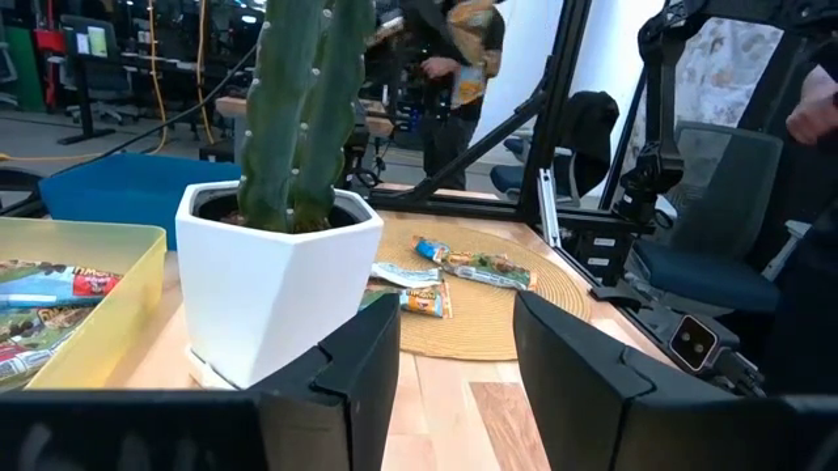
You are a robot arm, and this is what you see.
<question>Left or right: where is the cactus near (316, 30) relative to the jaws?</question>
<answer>Confirmed: left.</answer>
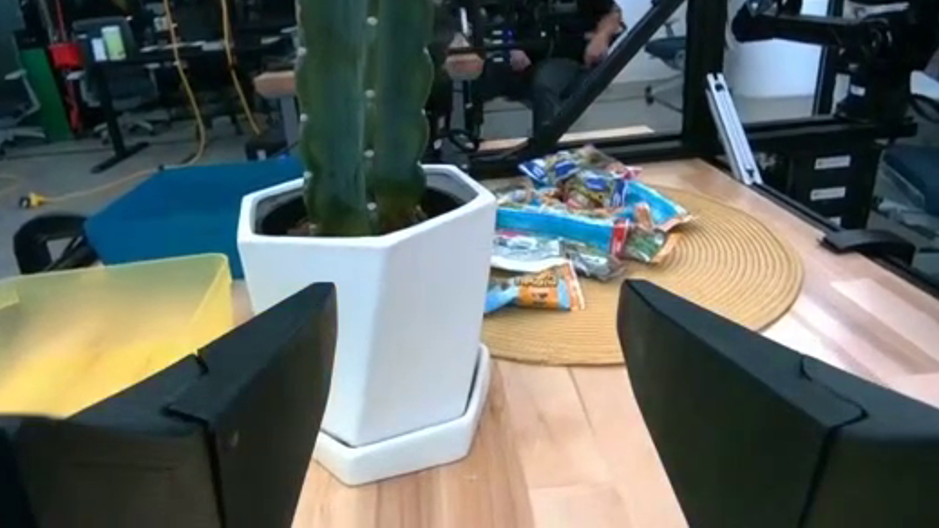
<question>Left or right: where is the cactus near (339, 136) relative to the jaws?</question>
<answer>Confirmed: left.</answer>
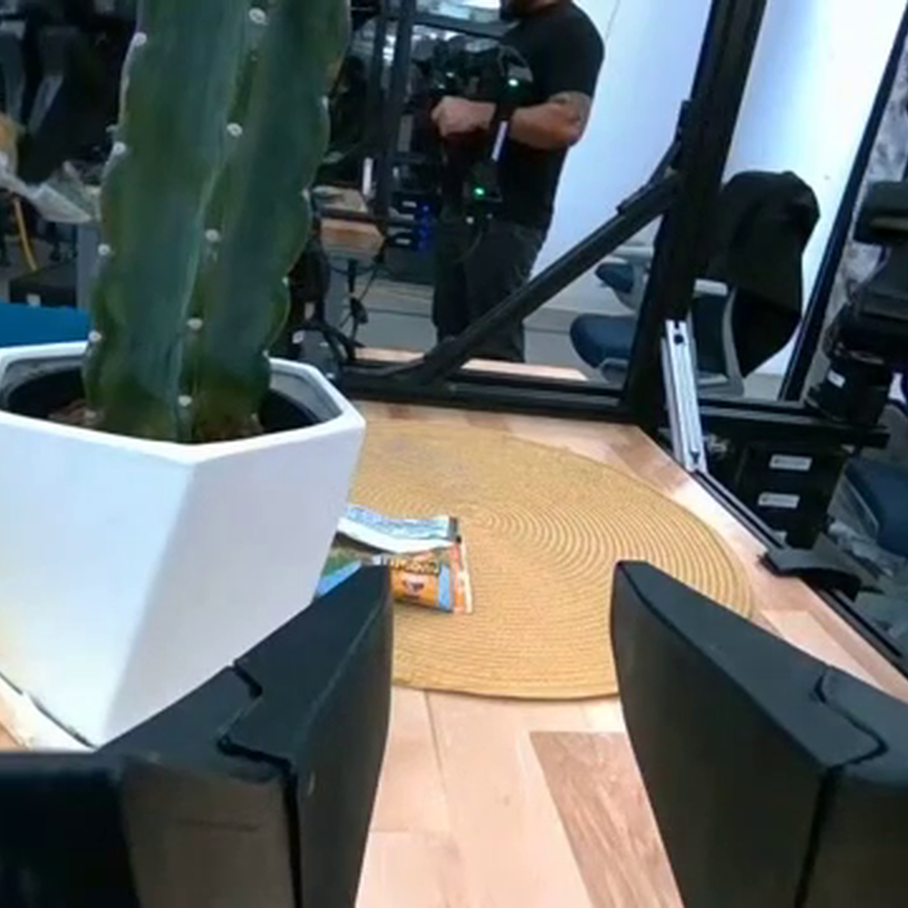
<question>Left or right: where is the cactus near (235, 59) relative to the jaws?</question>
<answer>Confirmed: left.</answer>
